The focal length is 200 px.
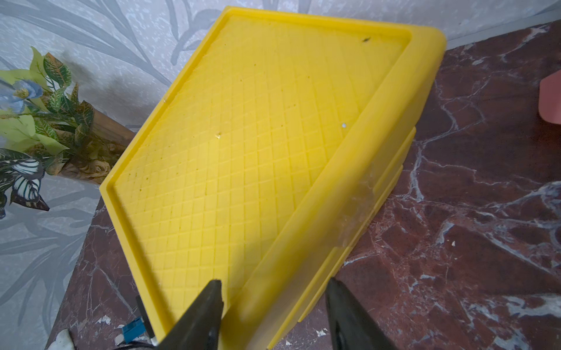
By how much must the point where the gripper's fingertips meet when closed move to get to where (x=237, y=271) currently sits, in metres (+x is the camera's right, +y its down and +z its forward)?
(-0.021, -0.002, 0.013)

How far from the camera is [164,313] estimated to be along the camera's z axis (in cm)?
11.7

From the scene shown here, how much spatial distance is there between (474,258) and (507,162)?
0.118 metres

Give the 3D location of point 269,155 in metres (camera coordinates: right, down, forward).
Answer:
(-0.003, -0.012, 0.124)

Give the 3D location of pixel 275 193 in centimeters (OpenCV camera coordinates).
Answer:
(0.1, 0.9, 11.3)

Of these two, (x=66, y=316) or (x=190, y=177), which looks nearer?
(x=190, y=177)

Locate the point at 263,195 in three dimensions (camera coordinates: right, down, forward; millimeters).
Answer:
(-6, 11, 116)

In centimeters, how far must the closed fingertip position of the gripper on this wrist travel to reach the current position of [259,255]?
1.7

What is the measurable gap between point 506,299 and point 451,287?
44 mm

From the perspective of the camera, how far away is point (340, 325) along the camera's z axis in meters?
0.078

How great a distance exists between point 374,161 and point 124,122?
0.794m

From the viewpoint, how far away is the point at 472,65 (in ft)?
0.951

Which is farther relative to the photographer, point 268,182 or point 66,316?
point 66,316

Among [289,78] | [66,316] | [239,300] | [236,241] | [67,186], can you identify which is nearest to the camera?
[239,300]

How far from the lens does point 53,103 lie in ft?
1.179

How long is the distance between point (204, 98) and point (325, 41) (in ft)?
0.353

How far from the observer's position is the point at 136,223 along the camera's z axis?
0.159m

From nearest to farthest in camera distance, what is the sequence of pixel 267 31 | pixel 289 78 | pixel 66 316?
1. pixel 289 78
2. pixel 267 31
3. pixel 66 316

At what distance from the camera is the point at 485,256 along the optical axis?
8.73 inches

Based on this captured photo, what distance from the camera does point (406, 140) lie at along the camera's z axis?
11.8cm

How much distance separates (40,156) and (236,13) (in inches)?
18.19

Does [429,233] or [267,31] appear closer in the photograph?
[267,31]

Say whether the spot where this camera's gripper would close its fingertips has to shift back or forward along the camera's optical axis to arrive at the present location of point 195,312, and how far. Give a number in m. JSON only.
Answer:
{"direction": "back", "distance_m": 0.023}

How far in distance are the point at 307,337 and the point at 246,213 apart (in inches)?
9.70

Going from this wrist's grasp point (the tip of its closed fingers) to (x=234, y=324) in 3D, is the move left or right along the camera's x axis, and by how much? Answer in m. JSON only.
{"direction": "left", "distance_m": 0.019}

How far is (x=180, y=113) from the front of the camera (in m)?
0.184

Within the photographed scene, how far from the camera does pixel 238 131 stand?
143 millimetres
